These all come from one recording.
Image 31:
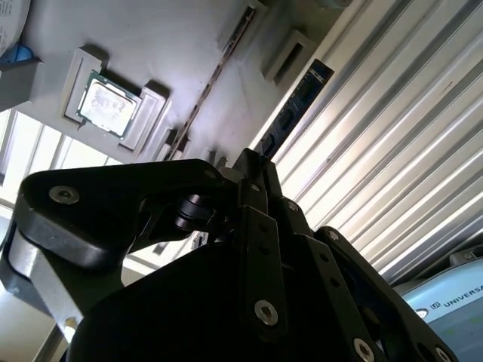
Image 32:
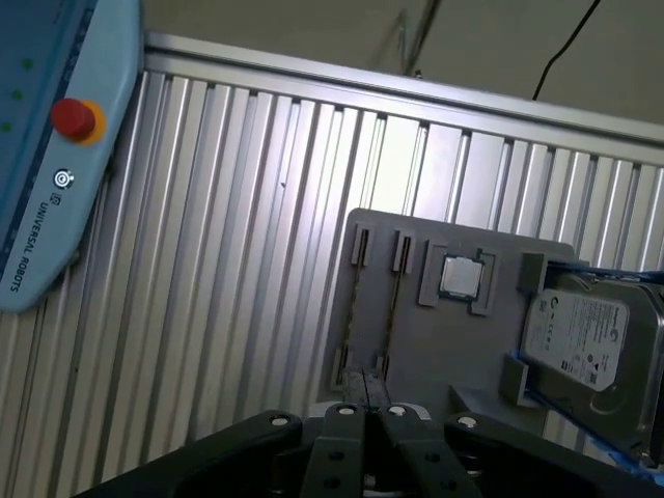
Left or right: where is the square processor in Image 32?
Right.
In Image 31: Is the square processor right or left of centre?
Left.
